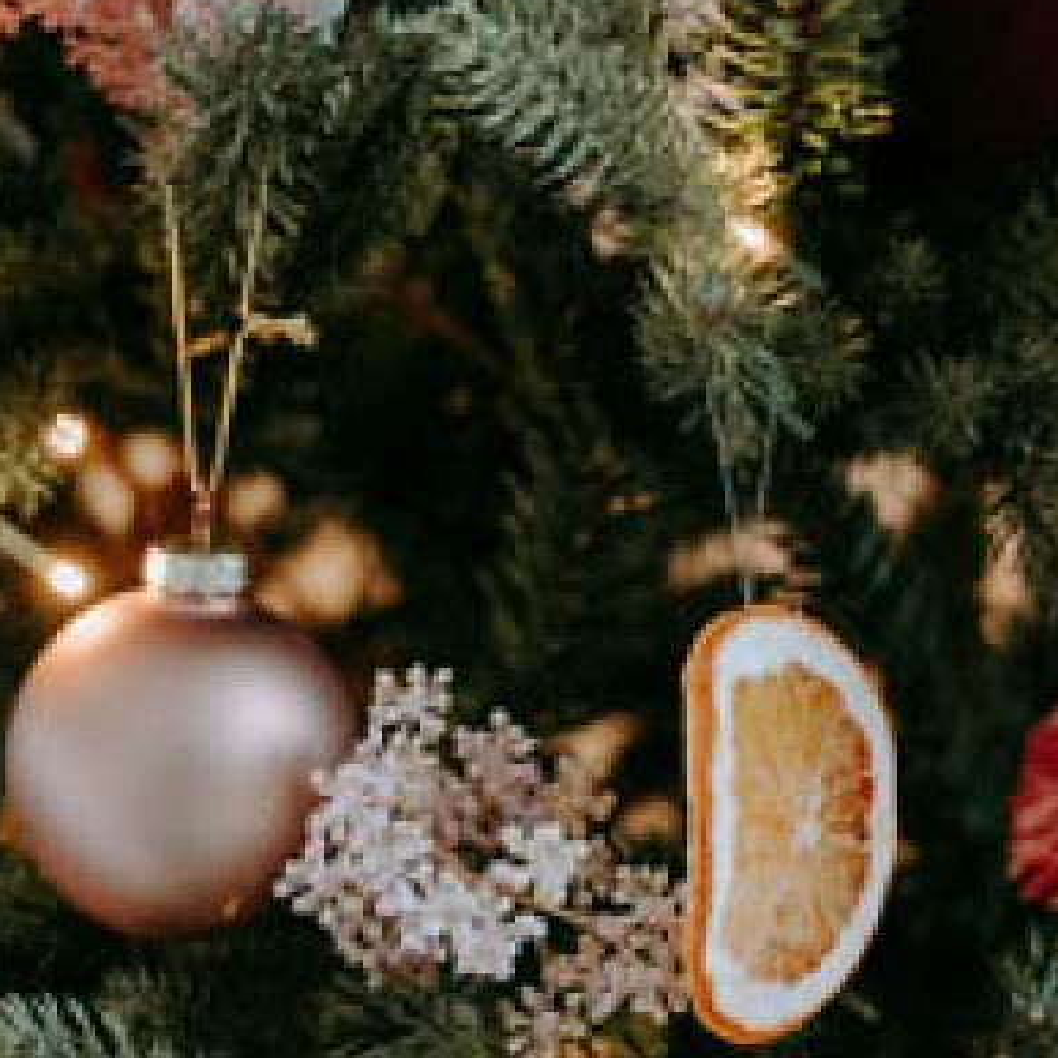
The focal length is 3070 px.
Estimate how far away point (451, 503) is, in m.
0.719
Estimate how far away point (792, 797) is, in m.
0.523
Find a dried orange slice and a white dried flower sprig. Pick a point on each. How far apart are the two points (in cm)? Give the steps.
Dried orange slice: pixel (783, 822), depth ≈ 52.1 cm
White dried flower sprig: pixel (489, 876), depth ≈ 52.3 cm
Difference across the image ≈ 5.1 cm
Depth difference = 52.3 − 52.1 = 0.2 cm
Distance = √(difference across the image² + depth difference²) = √(5.1² + 0.2²) = 5.1 cm
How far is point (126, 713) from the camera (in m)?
0.544
